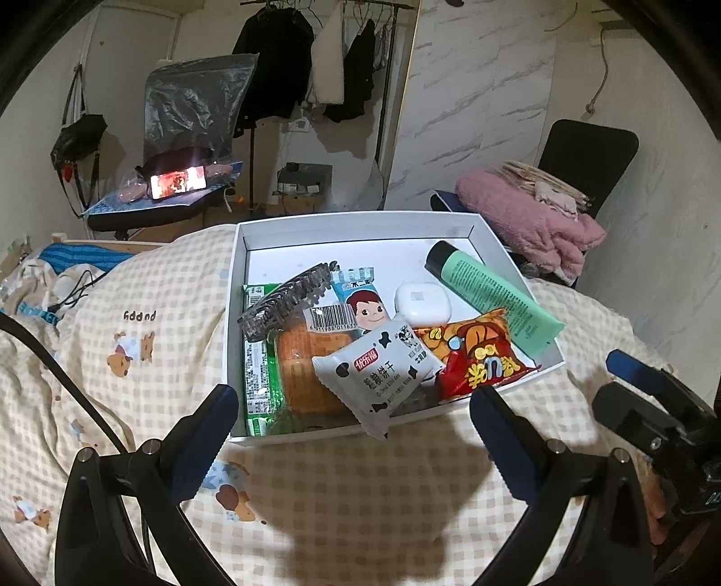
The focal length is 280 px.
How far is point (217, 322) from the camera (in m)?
0.215
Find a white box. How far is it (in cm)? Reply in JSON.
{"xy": [288, 221], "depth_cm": 24.5}
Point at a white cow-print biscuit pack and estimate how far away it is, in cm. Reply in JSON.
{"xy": [378, 369], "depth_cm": 15.5}
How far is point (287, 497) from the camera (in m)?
0.146
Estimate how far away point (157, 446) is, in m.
0.060
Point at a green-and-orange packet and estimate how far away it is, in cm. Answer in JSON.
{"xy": [297, 373], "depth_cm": 15.8}
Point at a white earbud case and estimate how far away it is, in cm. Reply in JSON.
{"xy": [423, 303], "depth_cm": 22.8}
